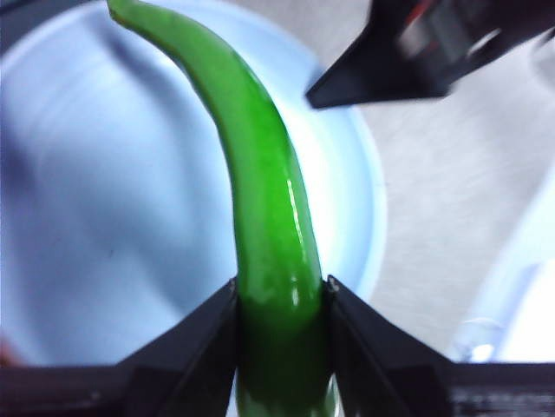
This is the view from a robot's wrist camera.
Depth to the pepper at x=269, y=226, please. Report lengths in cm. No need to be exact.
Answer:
about 11 cm
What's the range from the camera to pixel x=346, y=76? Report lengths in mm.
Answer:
about 212 mm
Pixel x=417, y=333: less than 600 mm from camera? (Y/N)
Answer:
Y
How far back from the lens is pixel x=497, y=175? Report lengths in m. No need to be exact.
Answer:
about 0.40 m
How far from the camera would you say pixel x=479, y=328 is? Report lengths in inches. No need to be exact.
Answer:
about 13 in
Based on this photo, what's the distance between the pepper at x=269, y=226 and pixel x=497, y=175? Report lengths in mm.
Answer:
about 362 mm
